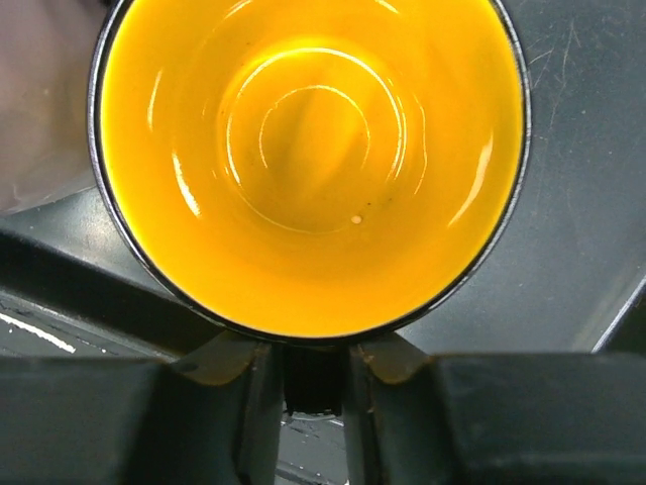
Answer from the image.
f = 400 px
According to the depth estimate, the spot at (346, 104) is 12.1 centimeters from the camera.
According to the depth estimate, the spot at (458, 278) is 8.6 centimeters from the camera.
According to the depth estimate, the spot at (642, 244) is 17.1 centimeters from the camera.
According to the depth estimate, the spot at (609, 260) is 17.3 centimeters from the camera.
